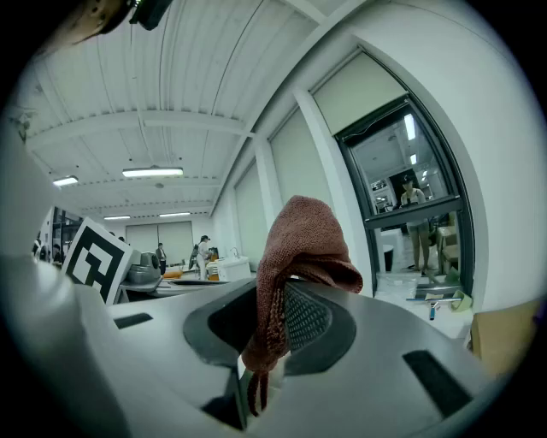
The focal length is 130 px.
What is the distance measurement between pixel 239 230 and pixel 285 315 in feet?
10.299

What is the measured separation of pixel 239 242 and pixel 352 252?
271.4cm

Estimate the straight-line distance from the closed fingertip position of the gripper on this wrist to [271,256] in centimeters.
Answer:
2.9

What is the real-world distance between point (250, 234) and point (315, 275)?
255.1 cm

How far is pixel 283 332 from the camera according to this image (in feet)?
0.284

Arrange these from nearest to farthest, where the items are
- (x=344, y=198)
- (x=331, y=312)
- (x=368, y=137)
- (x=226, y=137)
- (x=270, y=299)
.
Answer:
(x=331, y=312), (x=270, y=299), (x=344, y=198), (x=368, y=137), (x=226, y=137)

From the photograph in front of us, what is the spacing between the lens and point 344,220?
2.664ft

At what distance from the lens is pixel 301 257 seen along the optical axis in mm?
97

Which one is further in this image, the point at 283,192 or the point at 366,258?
the point at 283,192

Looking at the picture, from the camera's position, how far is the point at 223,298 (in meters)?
0.067

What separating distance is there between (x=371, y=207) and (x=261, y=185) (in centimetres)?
136.3

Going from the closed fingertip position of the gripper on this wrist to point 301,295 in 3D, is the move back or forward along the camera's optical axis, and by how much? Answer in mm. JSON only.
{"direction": "back", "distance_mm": 29}

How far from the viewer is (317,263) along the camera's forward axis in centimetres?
9.9

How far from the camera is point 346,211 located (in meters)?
0.793

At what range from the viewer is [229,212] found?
10.453 ft

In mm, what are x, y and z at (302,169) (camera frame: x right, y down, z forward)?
(302, -520, 1333)

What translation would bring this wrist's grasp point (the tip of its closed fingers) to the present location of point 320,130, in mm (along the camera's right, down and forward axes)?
(367, -753, 783)

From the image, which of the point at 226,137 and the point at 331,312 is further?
the point at 226,137

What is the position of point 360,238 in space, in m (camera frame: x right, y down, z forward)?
(0.609, 0.146, 0.822)

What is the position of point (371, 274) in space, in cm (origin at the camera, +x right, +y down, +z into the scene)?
(77.0, 45.1, 84.5)

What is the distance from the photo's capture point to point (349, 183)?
3.020 ft

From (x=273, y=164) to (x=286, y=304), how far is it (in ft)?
6.112

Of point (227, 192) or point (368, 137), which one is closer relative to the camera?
point (368, 137)

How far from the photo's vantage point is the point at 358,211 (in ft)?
2.949

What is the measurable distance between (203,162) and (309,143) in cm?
230.7

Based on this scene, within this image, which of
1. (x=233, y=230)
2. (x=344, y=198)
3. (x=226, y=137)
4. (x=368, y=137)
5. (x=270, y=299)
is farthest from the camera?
(x=233, y=230)

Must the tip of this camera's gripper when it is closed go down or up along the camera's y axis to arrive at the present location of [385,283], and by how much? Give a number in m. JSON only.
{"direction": "down", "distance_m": 0.477}
